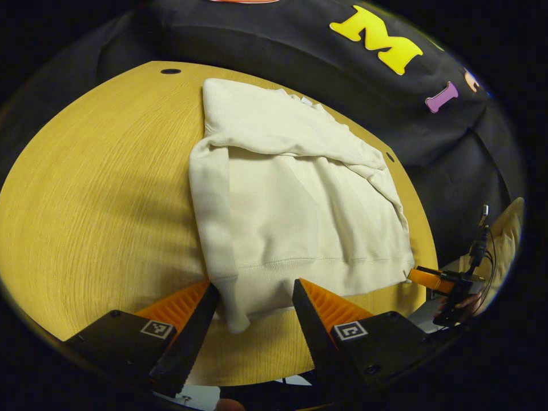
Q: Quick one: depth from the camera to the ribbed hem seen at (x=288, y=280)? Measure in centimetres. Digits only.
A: 14.8
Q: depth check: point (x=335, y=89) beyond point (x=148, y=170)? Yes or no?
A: yes
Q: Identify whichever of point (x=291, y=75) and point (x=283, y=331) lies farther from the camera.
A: point (x=291, y=75)
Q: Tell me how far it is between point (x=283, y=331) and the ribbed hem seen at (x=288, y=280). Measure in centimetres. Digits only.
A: 6.2
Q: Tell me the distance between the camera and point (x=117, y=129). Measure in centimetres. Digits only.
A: 14.9
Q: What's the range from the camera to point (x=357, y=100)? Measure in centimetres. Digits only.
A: 50.3
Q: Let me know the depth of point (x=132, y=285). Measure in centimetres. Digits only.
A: 9.6
